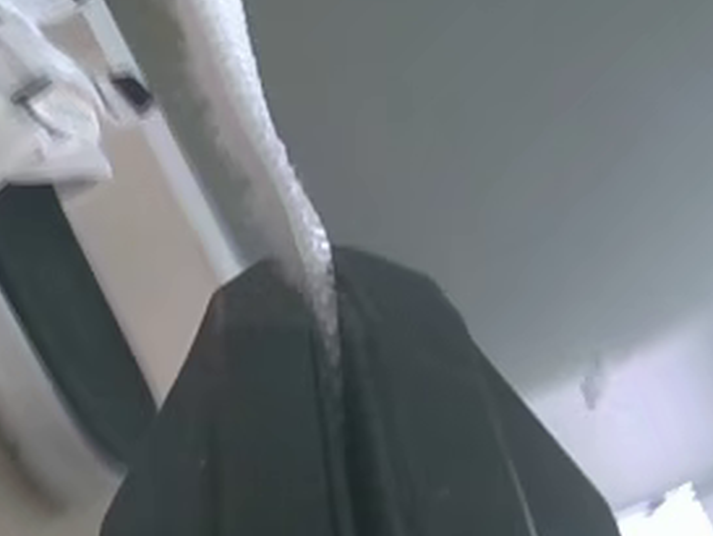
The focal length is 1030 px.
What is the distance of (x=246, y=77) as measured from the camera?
0.078m

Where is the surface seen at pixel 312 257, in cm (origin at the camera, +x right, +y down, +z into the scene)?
(-0.4, -0.1, 8.1)

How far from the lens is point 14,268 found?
0.346 m

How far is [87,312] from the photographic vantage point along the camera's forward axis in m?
0.391

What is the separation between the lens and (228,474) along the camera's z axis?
6.4cm

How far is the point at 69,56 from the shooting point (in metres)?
0.364

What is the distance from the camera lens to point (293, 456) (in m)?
0.066

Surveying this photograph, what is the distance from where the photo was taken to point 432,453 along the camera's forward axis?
66 mm

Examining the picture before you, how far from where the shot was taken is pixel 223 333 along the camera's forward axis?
75 mm

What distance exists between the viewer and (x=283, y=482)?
0.210 ft
